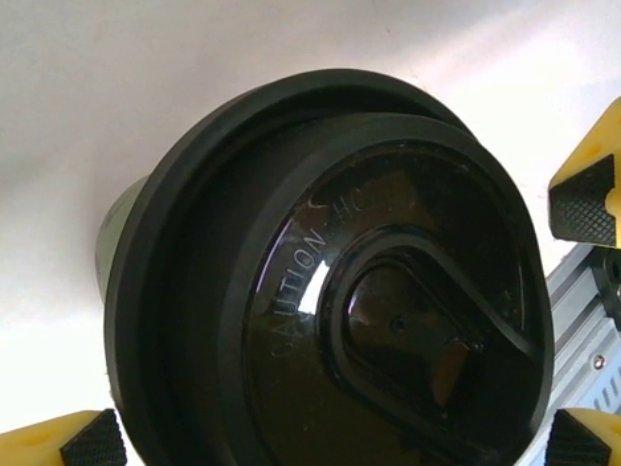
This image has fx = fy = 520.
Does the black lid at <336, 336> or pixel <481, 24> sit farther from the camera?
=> Pixel <481, 24>.
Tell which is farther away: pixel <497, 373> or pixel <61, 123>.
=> Pixel <61, 123>.
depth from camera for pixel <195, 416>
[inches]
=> 3.3 inches.
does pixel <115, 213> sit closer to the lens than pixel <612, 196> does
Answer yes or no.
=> No.
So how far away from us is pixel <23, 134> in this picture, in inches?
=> 6.6 inches.
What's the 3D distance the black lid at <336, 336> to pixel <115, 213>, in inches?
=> 4.5 inches.
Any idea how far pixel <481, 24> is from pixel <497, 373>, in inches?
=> 8.5 inches.
